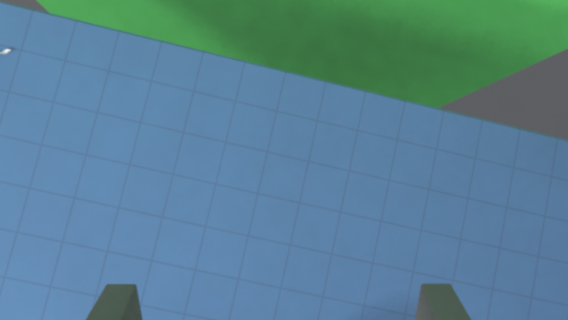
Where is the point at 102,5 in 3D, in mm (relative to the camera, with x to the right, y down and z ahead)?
(-392, -335, 989)

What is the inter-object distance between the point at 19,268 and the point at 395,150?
0.965 ft

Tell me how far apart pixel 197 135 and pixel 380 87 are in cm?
85.0

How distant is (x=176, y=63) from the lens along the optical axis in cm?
35.3

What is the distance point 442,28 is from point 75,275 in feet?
2.128

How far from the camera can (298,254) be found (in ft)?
1.147

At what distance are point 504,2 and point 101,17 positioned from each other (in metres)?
0.869

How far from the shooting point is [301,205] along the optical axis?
0.353 m

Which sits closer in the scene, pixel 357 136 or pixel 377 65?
pixel 357 136

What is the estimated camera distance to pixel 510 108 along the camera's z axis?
4.492ft

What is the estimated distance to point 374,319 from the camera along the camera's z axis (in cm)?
35.1

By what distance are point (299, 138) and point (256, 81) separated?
0.056 m

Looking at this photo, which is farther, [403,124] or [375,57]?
[375,57]

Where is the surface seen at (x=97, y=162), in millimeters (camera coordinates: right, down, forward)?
(-140, 2, 342)

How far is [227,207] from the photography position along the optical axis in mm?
348

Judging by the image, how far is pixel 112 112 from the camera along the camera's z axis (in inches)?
13.63

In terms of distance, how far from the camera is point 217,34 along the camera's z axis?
1012 millimetres

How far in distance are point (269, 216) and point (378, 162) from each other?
9.5 centimetres

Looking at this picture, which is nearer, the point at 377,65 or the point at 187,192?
the point at 187,192

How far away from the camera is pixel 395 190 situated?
360 mm

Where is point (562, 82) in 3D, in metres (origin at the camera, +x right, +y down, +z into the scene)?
(0.849, -0.236, 1.390)
